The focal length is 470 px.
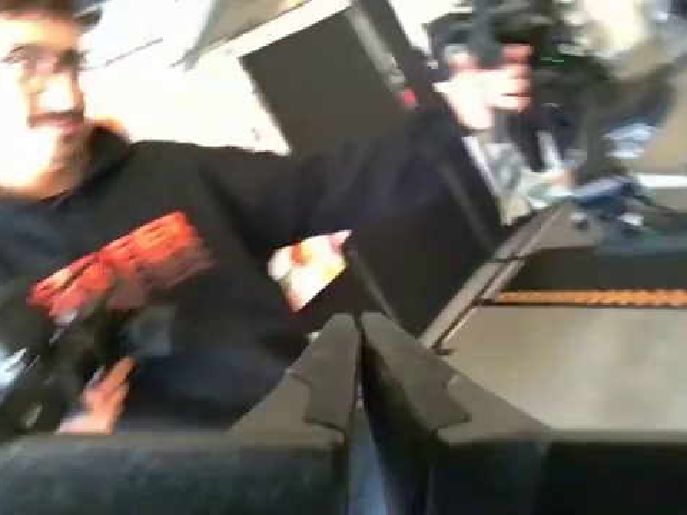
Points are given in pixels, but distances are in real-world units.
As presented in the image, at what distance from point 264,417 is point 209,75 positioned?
2.226m

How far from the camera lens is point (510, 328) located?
7.681 ft

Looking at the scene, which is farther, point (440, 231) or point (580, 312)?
point (440, 231)

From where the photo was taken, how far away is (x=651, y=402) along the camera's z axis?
156.8 cm

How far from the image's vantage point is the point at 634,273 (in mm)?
2135

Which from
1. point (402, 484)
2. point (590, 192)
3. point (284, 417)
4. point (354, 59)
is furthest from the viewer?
point (354, 59)

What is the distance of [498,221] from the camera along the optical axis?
309.6 cm

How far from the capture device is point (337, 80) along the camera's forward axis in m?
2.464

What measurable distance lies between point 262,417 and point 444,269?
2.792 m

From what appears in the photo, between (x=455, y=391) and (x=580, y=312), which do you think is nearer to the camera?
(x=455, y=391)

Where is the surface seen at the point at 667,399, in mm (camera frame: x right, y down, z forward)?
(1034, 456, 1547)

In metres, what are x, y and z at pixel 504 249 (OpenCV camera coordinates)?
(1.018, -0.051, 3.024)

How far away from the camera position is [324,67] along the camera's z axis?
7.955 ft

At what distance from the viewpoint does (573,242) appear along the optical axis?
265.4 cm

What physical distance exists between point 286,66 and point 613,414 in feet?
6.557

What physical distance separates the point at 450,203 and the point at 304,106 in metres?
1.103

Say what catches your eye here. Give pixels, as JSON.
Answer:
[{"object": "black hoodie", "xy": [99, 272]}]

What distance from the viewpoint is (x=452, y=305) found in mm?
2794
